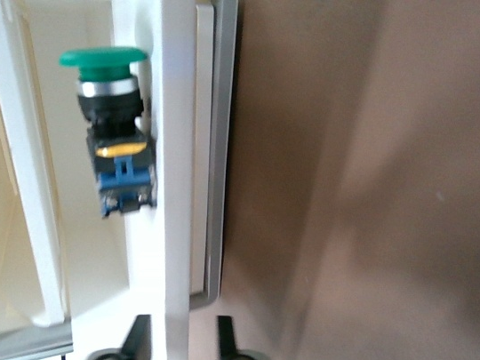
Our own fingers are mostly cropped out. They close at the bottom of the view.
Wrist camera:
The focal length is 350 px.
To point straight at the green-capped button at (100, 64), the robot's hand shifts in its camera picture up.
